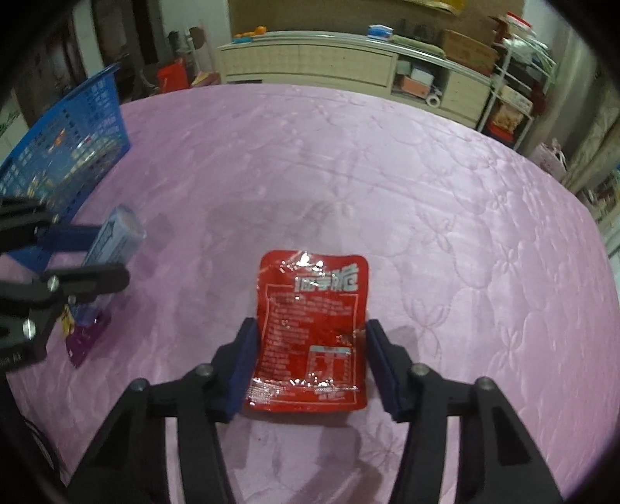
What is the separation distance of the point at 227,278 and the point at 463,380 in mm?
163

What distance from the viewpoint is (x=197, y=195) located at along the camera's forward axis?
0.590 ft

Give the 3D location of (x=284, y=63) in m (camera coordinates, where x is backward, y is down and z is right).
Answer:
(-1.049, -1.204, -0.164)

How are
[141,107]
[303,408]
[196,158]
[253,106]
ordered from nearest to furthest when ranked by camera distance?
[303,408] < [196,158] < [253,106] < [141,107]

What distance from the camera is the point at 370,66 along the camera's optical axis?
3.123 feet

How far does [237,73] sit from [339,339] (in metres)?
1.733

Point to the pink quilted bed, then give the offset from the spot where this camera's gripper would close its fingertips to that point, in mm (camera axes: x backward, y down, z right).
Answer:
[426,194], offset (-53, -96, 99)

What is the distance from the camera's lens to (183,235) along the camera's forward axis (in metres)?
0.160

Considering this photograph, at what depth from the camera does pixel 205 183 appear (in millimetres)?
187

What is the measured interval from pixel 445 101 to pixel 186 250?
1522mm

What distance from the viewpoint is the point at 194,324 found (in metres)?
0.129

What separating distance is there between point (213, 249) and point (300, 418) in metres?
0.120

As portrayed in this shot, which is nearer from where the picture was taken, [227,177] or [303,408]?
[303,408]

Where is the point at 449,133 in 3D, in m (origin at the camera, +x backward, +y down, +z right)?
(-0.243, -0.174, 0.185)

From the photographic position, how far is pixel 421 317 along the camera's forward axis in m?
0.132

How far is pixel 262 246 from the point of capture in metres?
0.155

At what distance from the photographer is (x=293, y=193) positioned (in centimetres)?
17.9

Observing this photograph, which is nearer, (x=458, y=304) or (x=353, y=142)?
(x=458, y=304)
